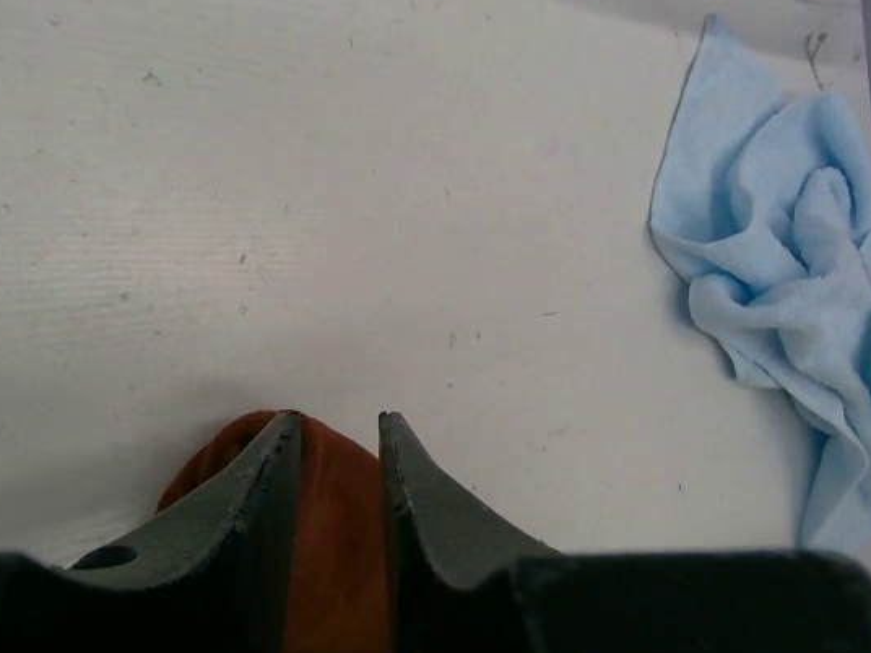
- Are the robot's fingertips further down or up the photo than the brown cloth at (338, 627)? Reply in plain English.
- The robot's fingertips are further up in the photo.
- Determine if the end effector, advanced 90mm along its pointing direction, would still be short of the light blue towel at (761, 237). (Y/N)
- Y
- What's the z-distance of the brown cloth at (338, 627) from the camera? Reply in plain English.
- From the lens, the brown cloth at (338, 627) is about 205mm away.
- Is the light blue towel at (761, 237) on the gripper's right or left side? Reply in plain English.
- With respect to the fingers, the light blue towel at (761, 237) is located on the right.
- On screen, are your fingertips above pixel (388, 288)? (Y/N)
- N.
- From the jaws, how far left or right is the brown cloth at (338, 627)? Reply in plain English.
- Laterally, the brown cloth at (338, 627) lies away from the gripper tips by 4mm left.
